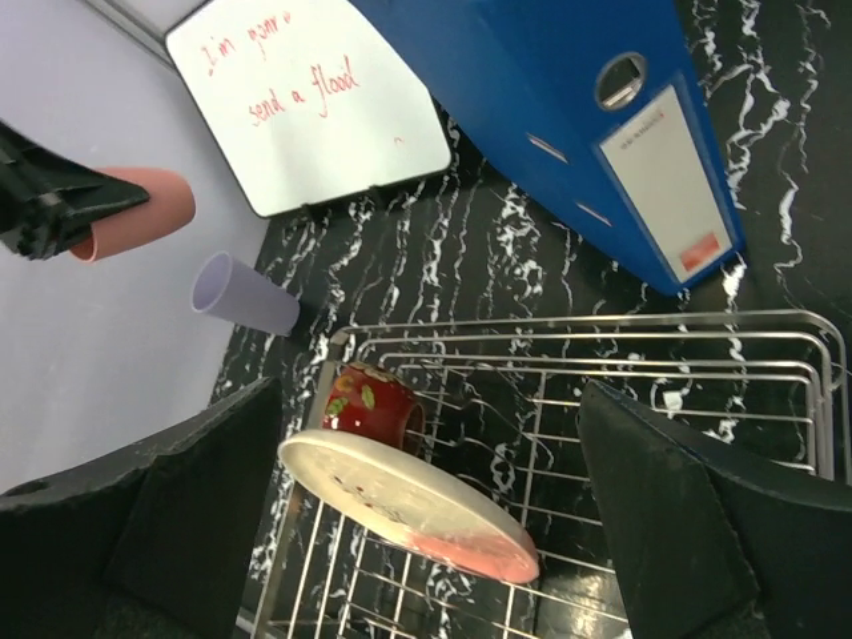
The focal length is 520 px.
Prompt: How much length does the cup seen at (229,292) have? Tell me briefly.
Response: 14.2 centimeters, roughly.

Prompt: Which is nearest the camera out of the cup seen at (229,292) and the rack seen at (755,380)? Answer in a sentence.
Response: The rack is closer to the camera.

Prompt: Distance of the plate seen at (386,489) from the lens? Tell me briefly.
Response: Depth: 37.1 centimeters.

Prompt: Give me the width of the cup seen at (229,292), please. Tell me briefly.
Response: Just about 7.5 centimeters.

